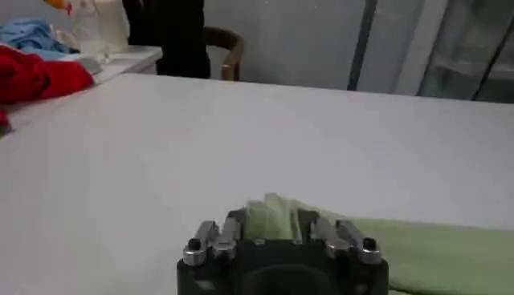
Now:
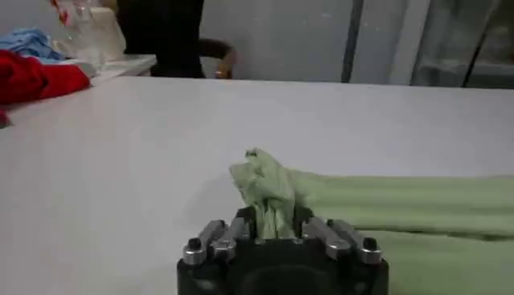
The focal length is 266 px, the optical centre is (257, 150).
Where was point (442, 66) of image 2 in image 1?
[457, 68]
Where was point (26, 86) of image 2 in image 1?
[27, 86]
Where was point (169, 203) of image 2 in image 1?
[170, 232]
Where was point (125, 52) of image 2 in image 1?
[131, 43]
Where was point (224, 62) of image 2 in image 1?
[231, 55]
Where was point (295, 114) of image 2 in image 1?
[302, 127]
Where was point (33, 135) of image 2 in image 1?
[33, 143]
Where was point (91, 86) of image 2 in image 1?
[94, 84]
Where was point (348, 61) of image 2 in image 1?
[358, 55]
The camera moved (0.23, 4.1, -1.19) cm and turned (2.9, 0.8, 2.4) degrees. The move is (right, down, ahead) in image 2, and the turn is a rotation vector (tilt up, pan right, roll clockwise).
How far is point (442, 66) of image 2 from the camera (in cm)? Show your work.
Same point in image 1: (457, 68)
Lens distortion: small
Corrected for the turn = (457, 68) rotated by (-2.9, -0.8, -2.4) degrees = (445, 75)
Shift in y = 75 - 66 = 9 px, too small to triangulate
Depth ~ 121.8 cm
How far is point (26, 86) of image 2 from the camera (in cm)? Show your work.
Same point in image 1: (27, 86)
Lens distortion: small
Corrected for the turn = (27, 86) rotated by (-2.9, -0.8, -2.4) degrees = (21, 109)
Shift in y = 109 - 86 = 23 px
Pixels from centre = 109 - 150 = -41 px
Depth = (focal length * move down - pixels from centre * move ahead) / shift = (266 * 4.1 - (-41) * (-1.19)) / 23 = (1090.6 - 48.79) / 23 = 1041.81 / 23 = 45.3 cm
